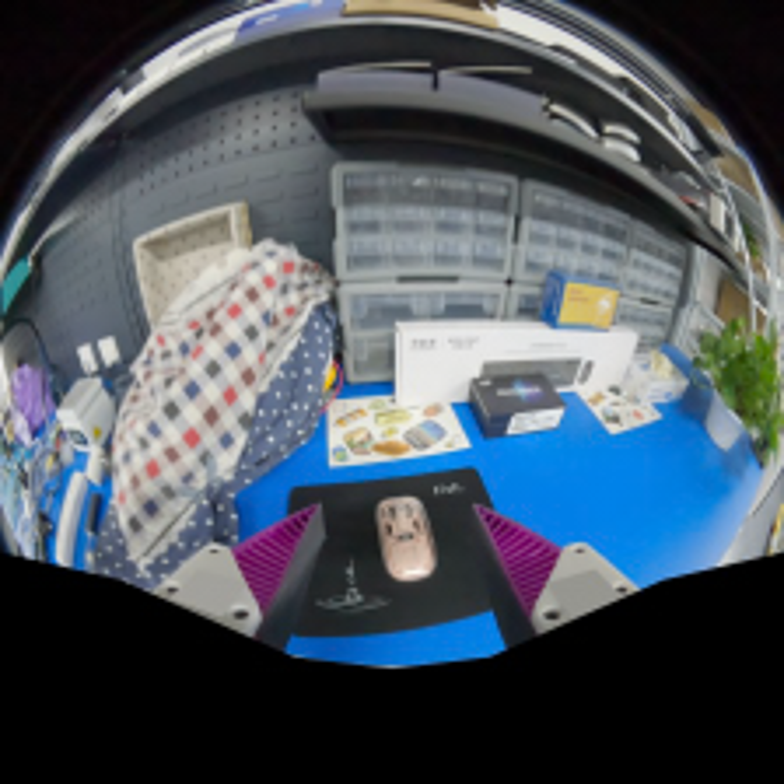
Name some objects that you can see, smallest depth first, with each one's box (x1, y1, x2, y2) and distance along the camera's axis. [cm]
1. black mouse pad: [290, 469, 494, 637], 27.7 cm
2. checkered cloth: [112, 242, 332, 560], 29.1 cm
3. pink toy car: [378, 497, 438, 581], 32.6 cm
4. blue polka dot cloth: [91, 304, 336, 592], 41.3 cm
5. yellow and blue box: [539, 270, 620, 329], 43.5 cm
6. small black box: [469, 374, 564, 438], 45.4 cm
7. white keyboard box: [396, 322, 637, 406], 48.2 cm
8. sticker sheet: [329, 396, 469, 466], 48.6 cm
9. sticker sheet: [581, 392, 662, 434], 51.0 cm

